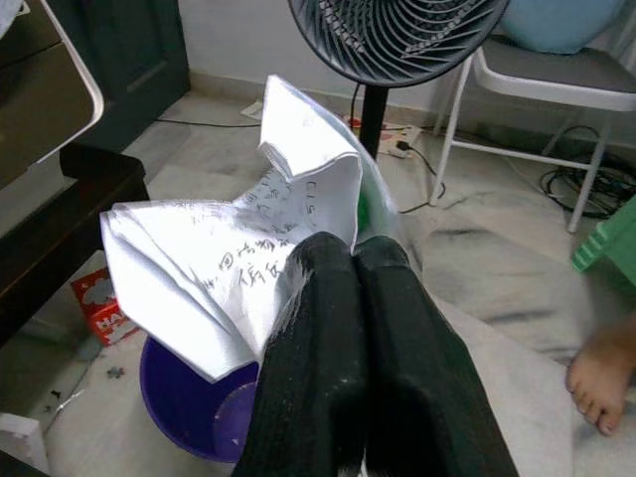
When you look at this picture and think about how far things are from the camera, which would you say is nearer, the crumpled white paper located at <238, 269> or the point at <440, 222>? the crumpled white paper located at <238, 269>
Seen from the camera, which is farther off, the point at <305, 208> or the point at <446, 151>? the point at <446, 151>
How far is the point at <421, 207> from where the picture was taken? In m, please. No need to be exact. 1.15 m
Looking at this photo, what's the depth of the point at <24, 158>? In m, please. No need to be exact. 0.39 m
